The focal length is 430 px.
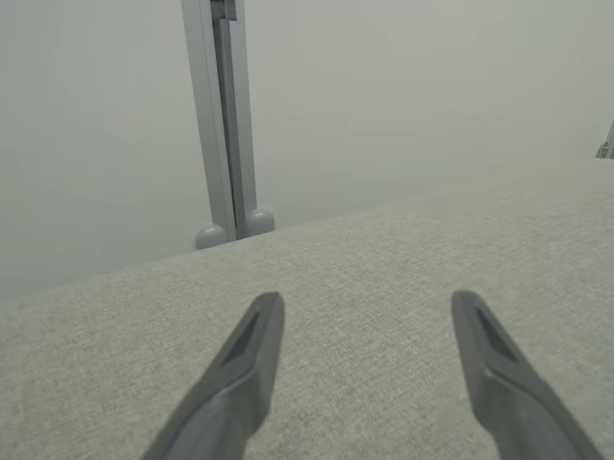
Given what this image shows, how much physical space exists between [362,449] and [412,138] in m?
0.634

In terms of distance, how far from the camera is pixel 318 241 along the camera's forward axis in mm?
277

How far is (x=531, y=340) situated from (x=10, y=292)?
50.4 centimetres

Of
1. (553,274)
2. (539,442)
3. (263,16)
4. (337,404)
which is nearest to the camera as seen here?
(539,442)

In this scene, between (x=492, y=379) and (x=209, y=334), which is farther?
(x=209, y=334)

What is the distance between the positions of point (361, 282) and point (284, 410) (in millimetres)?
92

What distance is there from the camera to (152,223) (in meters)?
0.530

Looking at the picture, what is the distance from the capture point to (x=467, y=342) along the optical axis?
8.6 cm

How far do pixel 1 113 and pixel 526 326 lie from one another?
1.525ft

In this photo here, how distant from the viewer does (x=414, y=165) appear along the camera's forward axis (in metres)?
0.727

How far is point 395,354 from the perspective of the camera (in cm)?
16.9

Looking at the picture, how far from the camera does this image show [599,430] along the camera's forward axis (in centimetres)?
12.7

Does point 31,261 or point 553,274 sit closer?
point 553,274

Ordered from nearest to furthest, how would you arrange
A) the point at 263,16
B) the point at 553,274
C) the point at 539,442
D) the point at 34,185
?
the point at 539,442 → the point at 553,274 → the point at 34,185 → the point at 263,16

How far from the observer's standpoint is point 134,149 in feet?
1.610

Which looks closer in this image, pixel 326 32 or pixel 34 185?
pixel 34 185

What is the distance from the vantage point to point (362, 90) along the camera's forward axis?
0.617m

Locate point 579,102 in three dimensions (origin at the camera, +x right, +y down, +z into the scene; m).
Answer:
(0.625, -0.300, 0.910)

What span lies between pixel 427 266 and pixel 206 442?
7.50 inches

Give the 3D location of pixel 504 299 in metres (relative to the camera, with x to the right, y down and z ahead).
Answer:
(0.100, 0.035, 0.200)

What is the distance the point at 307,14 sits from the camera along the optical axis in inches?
21.25

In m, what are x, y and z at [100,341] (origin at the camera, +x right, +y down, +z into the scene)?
(-0.088, 0.049, 0.192)

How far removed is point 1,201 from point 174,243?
173mm
